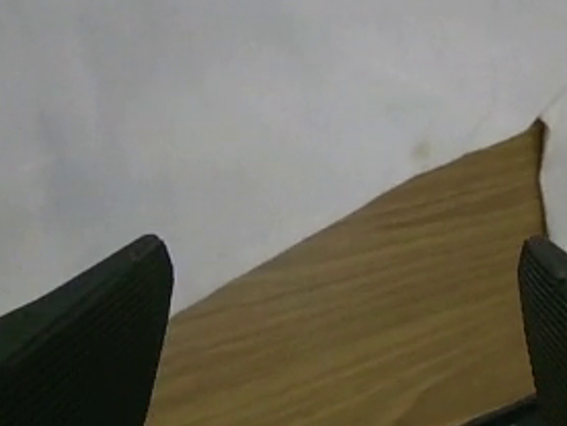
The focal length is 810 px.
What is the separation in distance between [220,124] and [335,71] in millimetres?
50

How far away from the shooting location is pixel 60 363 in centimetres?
10.6

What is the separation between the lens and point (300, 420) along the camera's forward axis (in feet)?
1.12

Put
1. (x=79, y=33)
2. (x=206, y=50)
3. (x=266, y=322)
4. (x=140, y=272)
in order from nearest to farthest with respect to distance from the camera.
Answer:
1. (x=140, y=272)
2. (x=79, y=33)
3. (x=206, y=50)
4. (x=266, y=322)

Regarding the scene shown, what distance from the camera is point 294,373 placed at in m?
0.33

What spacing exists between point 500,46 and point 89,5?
0.590 feet

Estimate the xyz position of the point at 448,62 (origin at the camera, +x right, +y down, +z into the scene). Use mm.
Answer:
(69, -63, 328)

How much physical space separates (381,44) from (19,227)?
146 mm

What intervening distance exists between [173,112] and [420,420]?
7.76 inches

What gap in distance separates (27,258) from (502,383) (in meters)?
0.25

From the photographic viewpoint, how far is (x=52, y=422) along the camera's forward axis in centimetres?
10.4

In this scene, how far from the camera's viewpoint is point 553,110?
369 mm

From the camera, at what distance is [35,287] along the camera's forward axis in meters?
0.27

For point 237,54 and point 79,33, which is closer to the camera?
point 79,33

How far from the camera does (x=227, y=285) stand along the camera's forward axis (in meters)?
0.30

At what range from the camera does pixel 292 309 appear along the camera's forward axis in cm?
32.4

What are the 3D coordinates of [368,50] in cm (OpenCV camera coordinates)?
(3.3, -6.3, 30.6)

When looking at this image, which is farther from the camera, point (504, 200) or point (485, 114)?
point (504, 200)

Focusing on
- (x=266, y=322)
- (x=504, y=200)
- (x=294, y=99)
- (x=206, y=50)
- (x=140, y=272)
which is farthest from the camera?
(x=504, y=200)

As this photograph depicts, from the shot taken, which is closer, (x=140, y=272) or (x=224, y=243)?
(x=140, y=272)

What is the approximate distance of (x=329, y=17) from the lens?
29.2 cm

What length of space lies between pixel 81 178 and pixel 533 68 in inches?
8.14

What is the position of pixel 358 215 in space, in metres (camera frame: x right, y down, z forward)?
(0.031, 0.001, 0.328)
